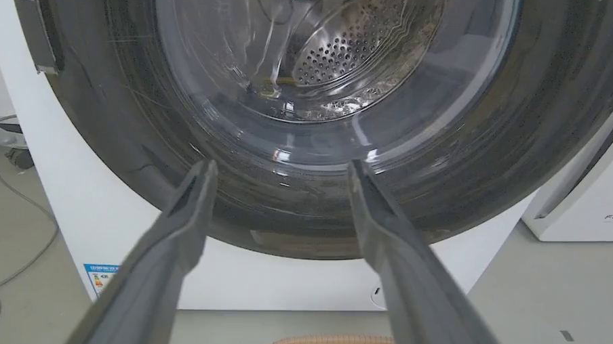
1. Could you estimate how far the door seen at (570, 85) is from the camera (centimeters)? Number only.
28.6
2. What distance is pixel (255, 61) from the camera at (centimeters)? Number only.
34.8
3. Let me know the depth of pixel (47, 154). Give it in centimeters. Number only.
33.8
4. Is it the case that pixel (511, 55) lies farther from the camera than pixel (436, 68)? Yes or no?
no
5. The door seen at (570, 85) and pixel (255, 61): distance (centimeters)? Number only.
29.4
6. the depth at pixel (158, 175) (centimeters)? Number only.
32.5
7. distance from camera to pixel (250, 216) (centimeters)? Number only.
36.8
